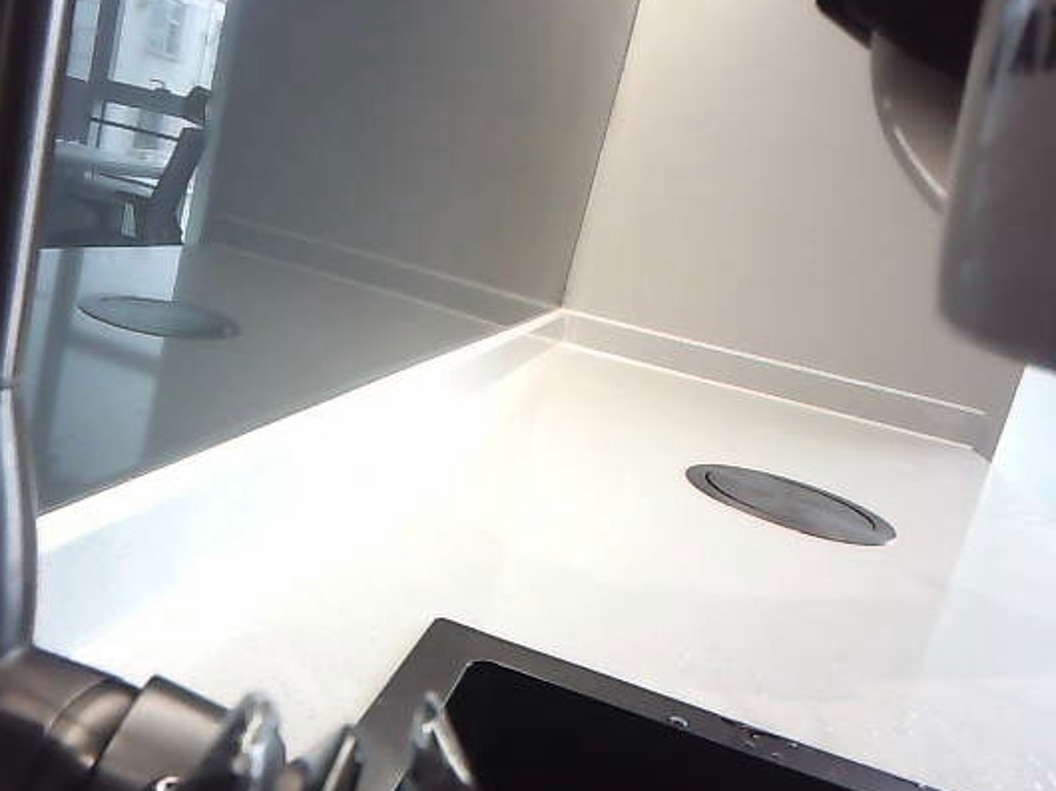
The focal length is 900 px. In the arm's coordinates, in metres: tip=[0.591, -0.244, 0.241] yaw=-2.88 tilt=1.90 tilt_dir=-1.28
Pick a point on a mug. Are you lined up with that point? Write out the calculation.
Mug: pixel (987, 114)
Spot straight below the gripper: below the picture
Offset right in the picture ≈ 0.068 m
Offset up in the picture ≈ 0.027 m
Picture right, in the arm's axes = (cos(yaw), sin(yaw)) = (cos(-2.88), sin(-2.88)) = (-0.966, -0.259)
Picture up, in the arm's axes = (-sin(yaw), cos(yaw)) = (0.259, -0.966)
Move = offset right · picture right + offset up · picture up = 0.068 · (-0.966, -0.259) + 0.027 · (0.259, -0.966) = (-0.059, -0.044) m
Goal = tip + move = (0.591, -0.244) + (-0.059, -0.044) = (0.532, -0.288) m
Distance to move = √((-0.059)² + (-0.044)²) = 0.074 m
Lined up (within 0.02 m)? 0.074 ≥ 0.02, so no
